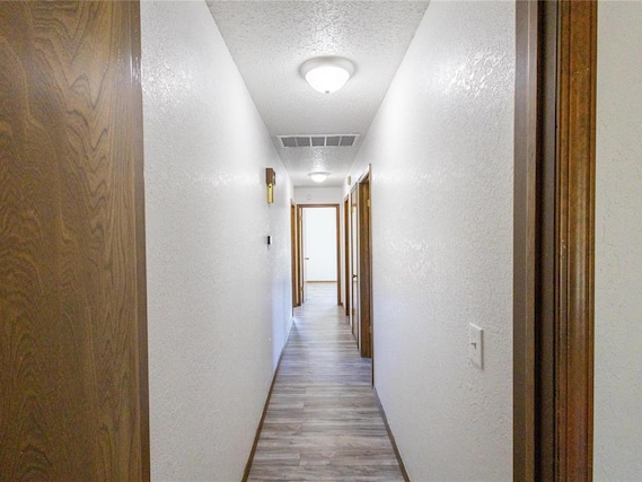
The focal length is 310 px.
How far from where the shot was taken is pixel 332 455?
2005mm

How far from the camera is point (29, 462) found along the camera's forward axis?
56 centimetres

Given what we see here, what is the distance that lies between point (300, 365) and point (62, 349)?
3.09m

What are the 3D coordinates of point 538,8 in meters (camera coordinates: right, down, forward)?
(0.43, -0.47, 0.63)

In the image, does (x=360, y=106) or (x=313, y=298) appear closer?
(x=360, y=106)

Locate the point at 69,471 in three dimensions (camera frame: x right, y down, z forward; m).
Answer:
(-0.49, 0.45, 0.58)

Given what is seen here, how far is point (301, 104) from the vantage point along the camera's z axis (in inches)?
93.7

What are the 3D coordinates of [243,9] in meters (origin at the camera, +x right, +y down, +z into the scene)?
(-0.34, -1.00, 1.33)

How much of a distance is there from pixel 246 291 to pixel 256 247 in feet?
1.49

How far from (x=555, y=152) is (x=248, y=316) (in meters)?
1.80

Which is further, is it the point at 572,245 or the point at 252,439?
the point at 252,439

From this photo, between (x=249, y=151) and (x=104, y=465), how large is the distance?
1.87 meters

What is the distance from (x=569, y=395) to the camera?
60 cm

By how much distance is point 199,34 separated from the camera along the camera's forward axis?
3.90ft

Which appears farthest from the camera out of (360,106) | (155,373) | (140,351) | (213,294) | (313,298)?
(313,298)

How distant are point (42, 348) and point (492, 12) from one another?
4.37 feet

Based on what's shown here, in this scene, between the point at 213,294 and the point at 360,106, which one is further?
the point at 360,106

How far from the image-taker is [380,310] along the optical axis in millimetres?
2537

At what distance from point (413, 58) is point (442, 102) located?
517 millimetres

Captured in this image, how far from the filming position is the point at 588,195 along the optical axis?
589 mm

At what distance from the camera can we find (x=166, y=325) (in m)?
0.90

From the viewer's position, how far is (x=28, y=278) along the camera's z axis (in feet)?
1.79

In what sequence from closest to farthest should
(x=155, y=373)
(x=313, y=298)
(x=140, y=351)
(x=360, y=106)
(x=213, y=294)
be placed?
(x=140, y=351), (x=155, y=373), (x=213, y=294), (x=360, y=106), (x=313, y=298)
